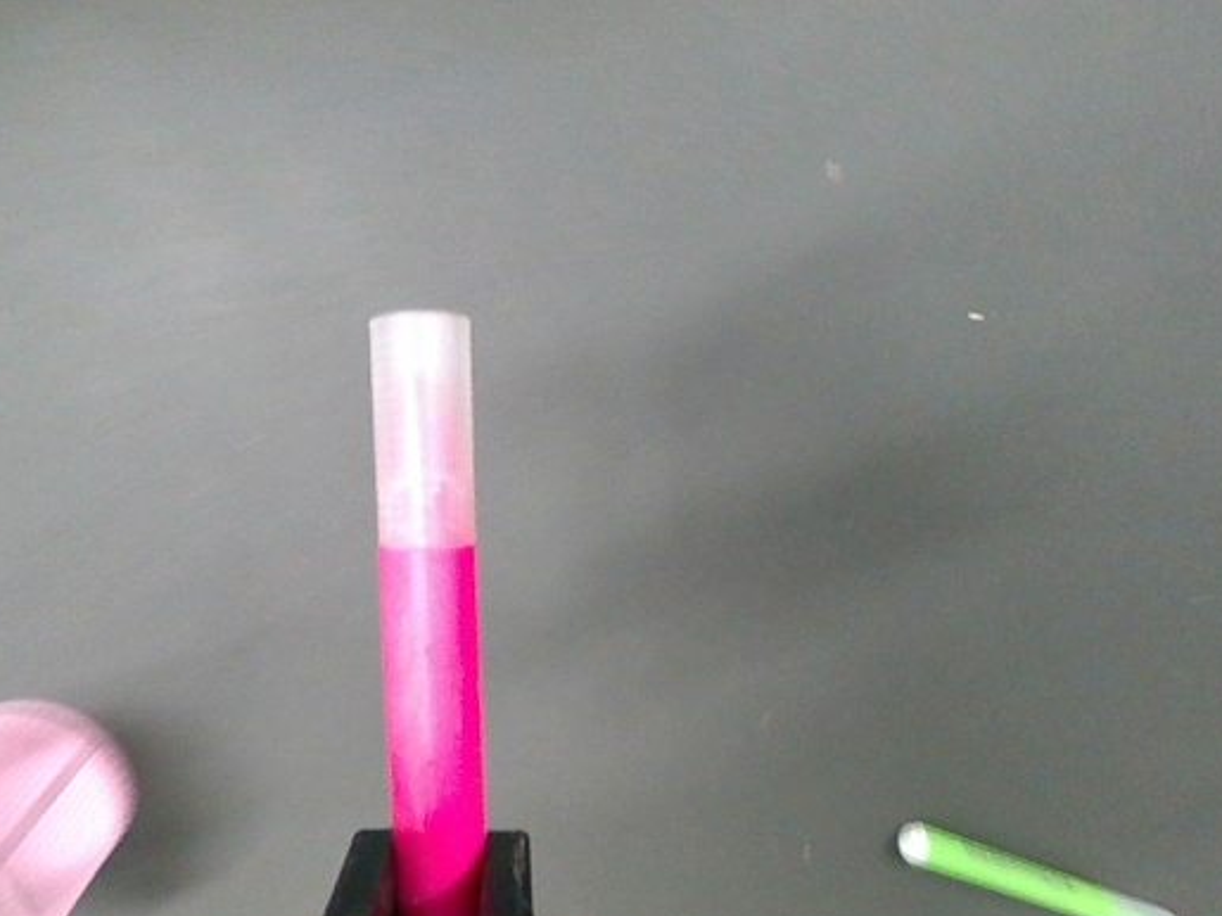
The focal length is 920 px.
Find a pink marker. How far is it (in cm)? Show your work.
Location: (430, 710)
Edge pixels: (386, 718), (483, 715)
Apparent size = sqrt((483 - 386)**2 + (718 - 715)**2) = 97 px
Real size ~ 1.6 cm
Distance = focal length * real size / apparent size = 920 * 1.6 / 97 = 15.2 cm
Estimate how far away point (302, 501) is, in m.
0.348
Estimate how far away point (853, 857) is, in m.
0.398
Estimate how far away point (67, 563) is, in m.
0.354
